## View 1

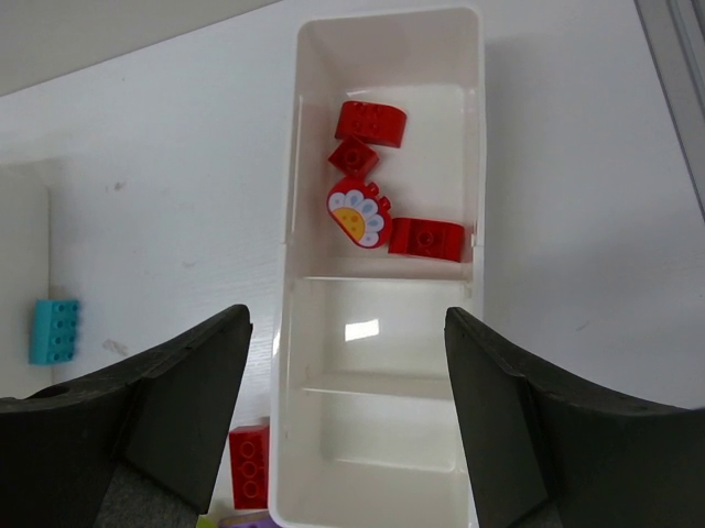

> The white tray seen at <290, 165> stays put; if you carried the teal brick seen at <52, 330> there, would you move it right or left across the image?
right
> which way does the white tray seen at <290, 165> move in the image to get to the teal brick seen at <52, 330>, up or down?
down
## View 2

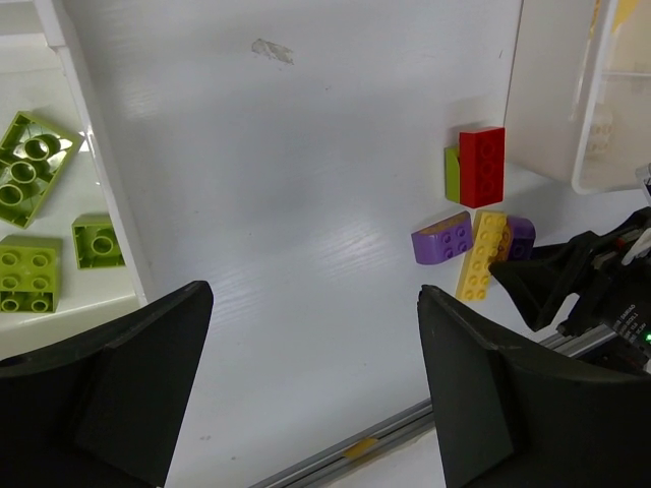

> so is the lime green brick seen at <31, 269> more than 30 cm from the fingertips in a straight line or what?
no
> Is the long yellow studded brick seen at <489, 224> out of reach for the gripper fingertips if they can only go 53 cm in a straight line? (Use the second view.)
no
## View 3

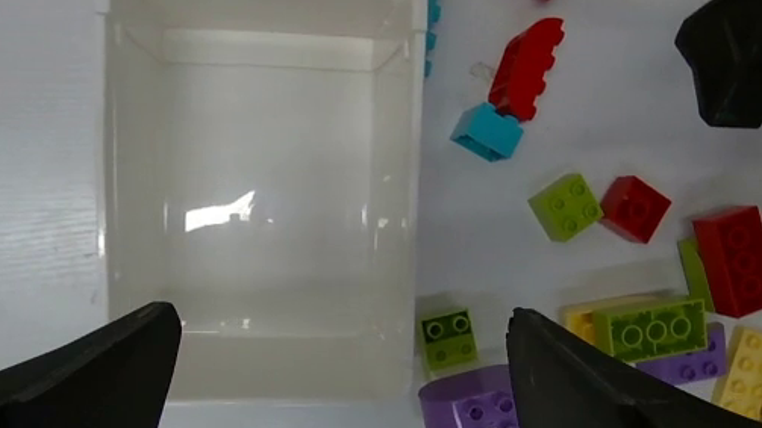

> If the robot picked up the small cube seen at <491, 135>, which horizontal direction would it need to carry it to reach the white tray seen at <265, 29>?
left
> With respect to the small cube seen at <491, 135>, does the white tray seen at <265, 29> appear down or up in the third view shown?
up
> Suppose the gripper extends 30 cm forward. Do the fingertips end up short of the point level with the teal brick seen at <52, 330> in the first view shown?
no
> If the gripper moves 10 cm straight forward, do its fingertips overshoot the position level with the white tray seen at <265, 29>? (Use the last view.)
no
